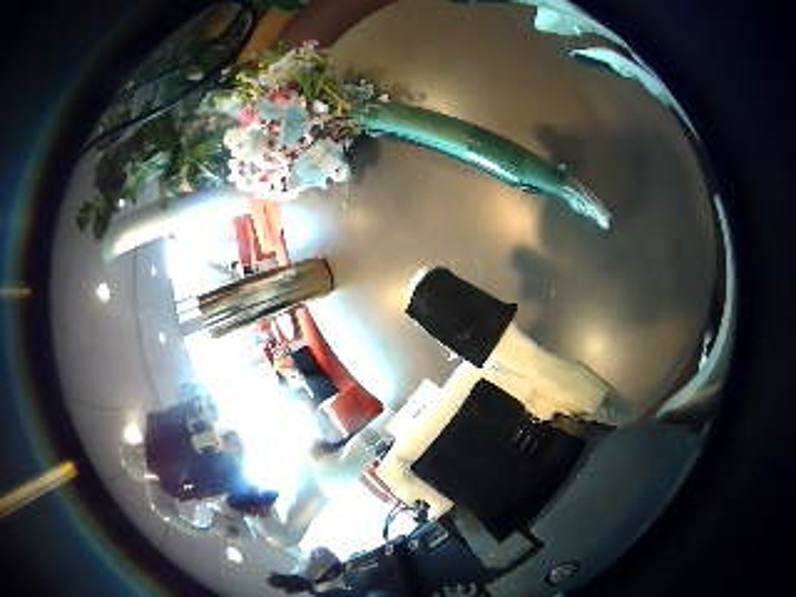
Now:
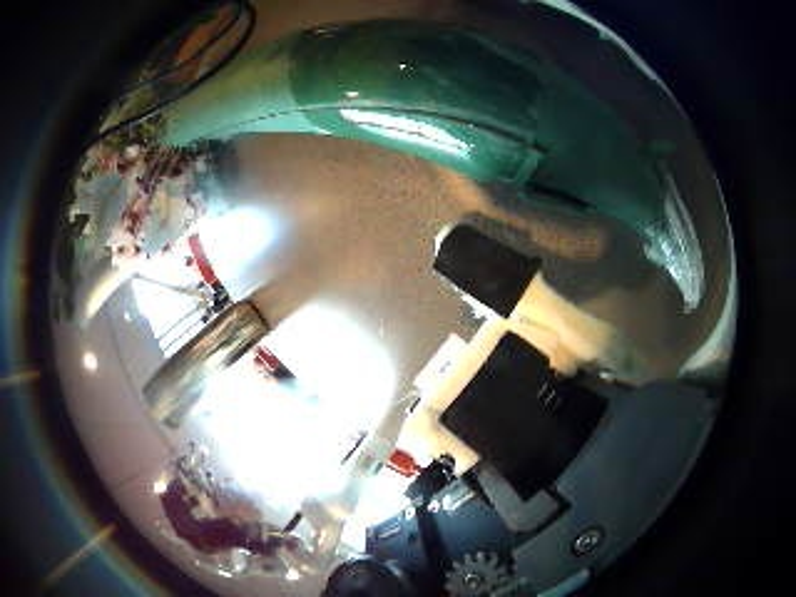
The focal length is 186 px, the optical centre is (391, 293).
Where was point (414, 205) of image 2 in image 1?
[486, 194]
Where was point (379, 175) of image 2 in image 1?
[474, 181]
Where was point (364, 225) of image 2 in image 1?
[462, 200]
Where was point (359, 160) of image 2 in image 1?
[467, 174]
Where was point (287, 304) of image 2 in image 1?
[377, 254]
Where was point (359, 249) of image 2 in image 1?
[456, 211]
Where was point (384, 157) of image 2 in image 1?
[478, 175]
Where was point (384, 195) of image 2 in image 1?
[475, 189]
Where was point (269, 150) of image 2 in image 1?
[413, 156]
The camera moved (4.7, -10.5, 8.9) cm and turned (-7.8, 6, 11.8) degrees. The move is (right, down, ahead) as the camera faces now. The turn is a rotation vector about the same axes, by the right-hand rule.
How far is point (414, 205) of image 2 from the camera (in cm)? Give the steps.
In image 1: (486, 194)
Lens distortion: too large to triangulate
Estimated depth ≈ 6.8 cm
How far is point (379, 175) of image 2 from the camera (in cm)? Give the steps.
In image 1: (474, 181)
Lens distortion: too large to triangulate
Estimated depth ≈ 6.7 cm
